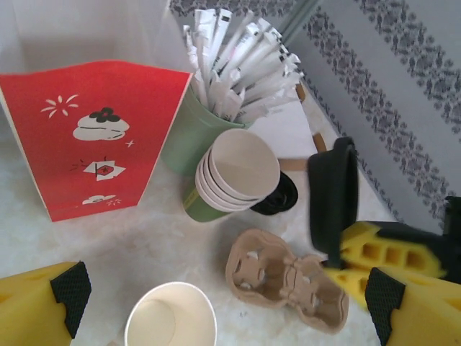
**To get farther from the cardboard carrier, which way should the gripper slide sideways in the camera's view, right or left?**
Left.

**Viewing the camera frame through a mirror by mistake, on which side of the gripper would the cup seem to be, right or left?**
Right.

**If the gripper's lateral error is its position minus the cup's, with leftward positive in the camera view, is that error positive or negative?**
Negative.

**To grab the cardboard carrier, should the operator jog the gripper to the right or left, as seen in the camera image?**
Right.

